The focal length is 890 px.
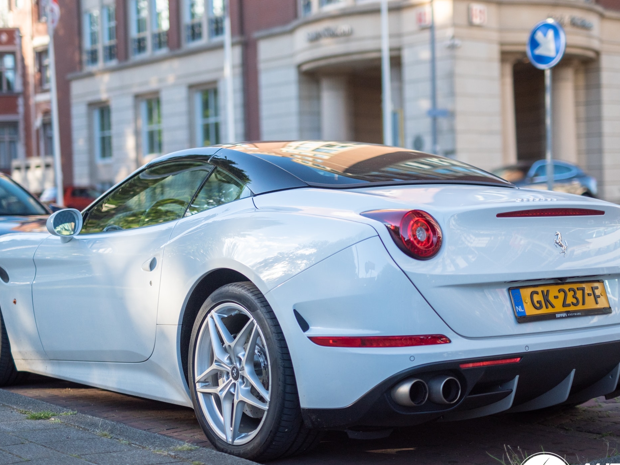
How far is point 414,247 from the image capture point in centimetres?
326

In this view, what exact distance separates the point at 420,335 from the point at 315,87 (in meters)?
26.8

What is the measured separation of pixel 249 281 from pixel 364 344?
678 mm

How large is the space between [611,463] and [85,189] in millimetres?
31000

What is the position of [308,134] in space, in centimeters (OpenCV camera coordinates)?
(-6, -330, 2991)

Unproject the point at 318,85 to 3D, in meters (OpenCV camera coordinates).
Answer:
(0.28, -4.89, 29.44)

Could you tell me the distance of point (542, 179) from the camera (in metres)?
18.5

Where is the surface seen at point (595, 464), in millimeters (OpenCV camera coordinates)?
(1038, 846, 3247)

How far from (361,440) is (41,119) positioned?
1738 inches

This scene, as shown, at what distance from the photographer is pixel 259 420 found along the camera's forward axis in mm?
3738

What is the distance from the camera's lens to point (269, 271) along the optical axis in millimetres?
3537

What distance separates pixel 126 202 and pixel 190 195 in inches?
24.7

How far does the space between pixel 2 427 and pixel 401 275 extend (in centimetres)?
201

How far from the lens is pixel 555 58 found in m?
10.4

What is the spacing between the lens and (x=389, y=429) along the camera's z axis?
346cm

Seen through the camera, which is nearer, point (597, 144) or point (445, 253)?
point (445, 253)

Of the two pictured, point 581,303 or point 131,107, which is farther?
point 131,107

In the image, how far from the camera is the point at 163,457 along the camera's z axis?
346cm

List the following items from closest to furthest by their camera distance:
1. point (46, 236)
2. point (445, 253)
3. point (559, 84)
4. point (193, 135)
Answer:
point (445, 253)
point (46, 236)
point (559, 84)
point (193, 135)

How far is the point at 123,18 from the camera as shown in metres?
36.6

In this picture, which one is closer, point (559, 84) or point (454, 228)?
point (454, 228)

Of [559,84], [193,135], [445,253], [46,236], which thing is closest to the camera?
[445,253]

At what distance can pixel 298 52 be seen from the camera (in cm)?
2814
